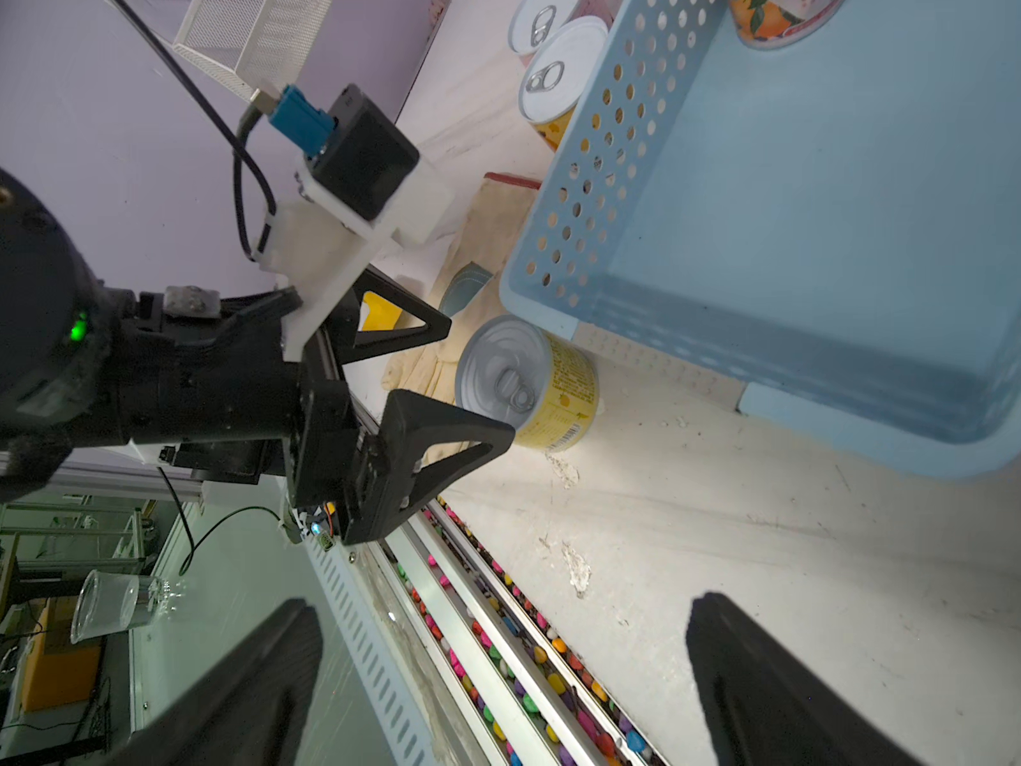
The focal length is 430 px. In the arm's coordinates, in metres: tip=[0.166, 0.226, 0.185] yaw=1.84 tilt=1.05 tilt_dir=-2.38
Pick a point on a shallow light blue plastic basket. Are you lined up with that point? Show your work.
Shallow light blue plastic basket: at (827, 219)
Spot straight below the gripper: (717, 596)
Offset right in the image ≈ 0.088 m
Offset up in the image ≈ 0.170 m
Image right, in the arm's axes = (cos(yaw), sin(yaw)) = (cos(1.84), sin(1.84)) = (-0.266, 0.964)
Image up, in the arm's axes = (-sin(yaw), cos(yaw)) = (-0.964, -0.266)
Move = offset right × image right + offset up × image up = 0.088 × (-0.266, 0.964) + 0.170 × (-0.964, -0.266) = (-0.187, 0.040) m
Target = tip + move = (0.166, 0.226) + (-0.187, 0.040) = (-0.021, 0.266) m
Distance to move = √((-0.187)² + 0.040²) = 0.191 m
Lined up (within 0.02 m)? 0.191 ≥ 0.02, so no
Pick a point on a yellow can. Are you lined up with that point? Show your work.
Yellow can: at (525, 378)
Spot straight below the gripper: (717, 596)
Offset right in the image ≈ -0.070 m
Offset up in the image ≈ 0.108 m
Image right, in the arm's axes = (cos(yaw), sin(yaw)) = (cos(1.84), sin(1.84)) = (-0.266, 0.964)
Image up, in the arm's axes = (-sin(yaw), cos(yaw)) = (-0.964, -0.266)
Move = offset right × image right + offset up × image up = -0.070 × (-0.266, 0.964) + 0.108 × (-0.964, -0.266) = (-0.085, -0.096) m
Target = tip + move = (0.166, 0.226) + (-0.085, -0.096) = (0.081, 0.130) m
Distance to move = √((-0.085)² + (-0.096)²) = 0.128 m
Lined up (within 0.02 m)? 0.128 ≥ 0.02, so no
